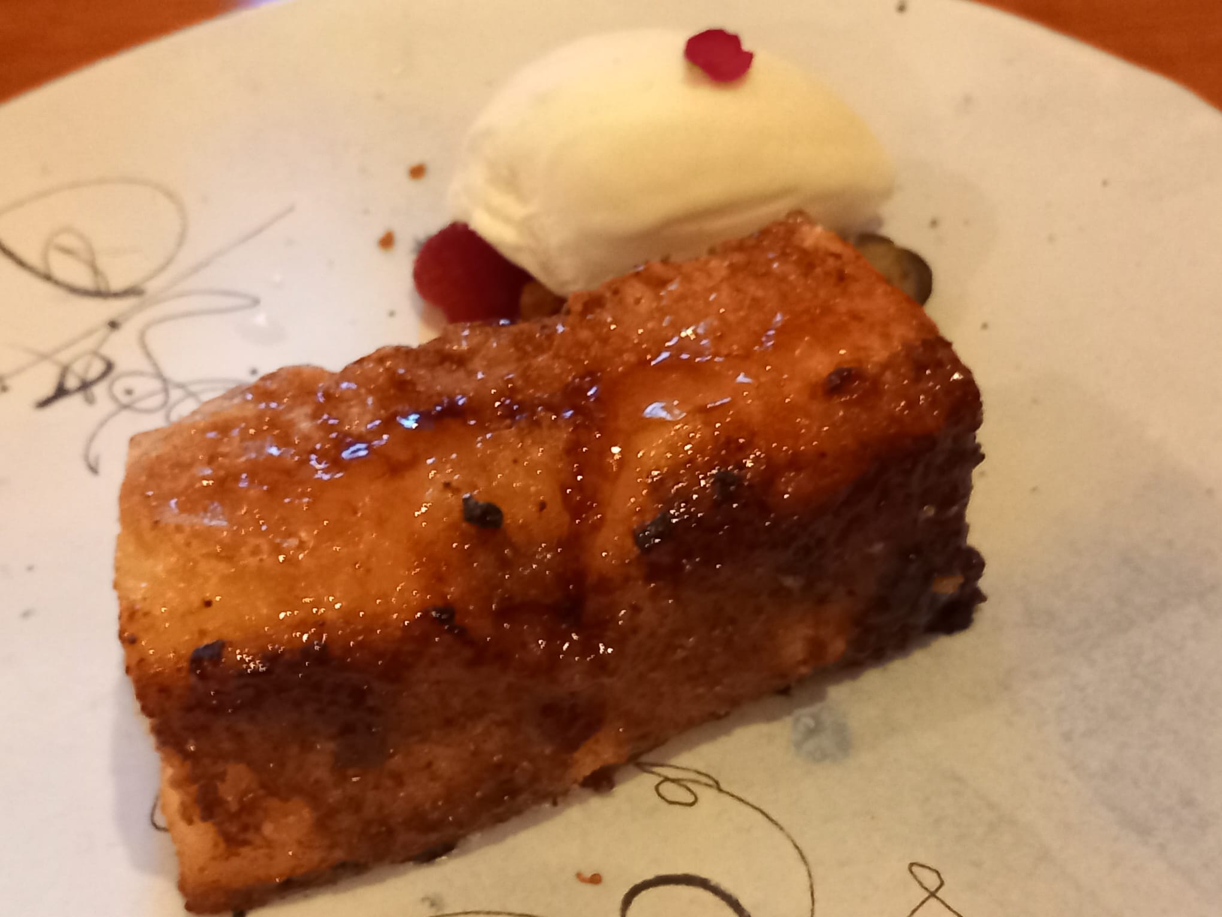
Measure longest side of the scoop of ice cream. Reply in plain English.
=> The longest visible dimension of the scoop of ice cream is 61 mm.
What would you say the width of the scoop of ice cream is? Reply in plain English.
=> The scoop of ice cream is roughly 33 mm across.
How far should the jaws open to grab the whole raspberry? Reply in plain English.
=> To grasp the whole raspberry, the gripper must open about 18 mm.
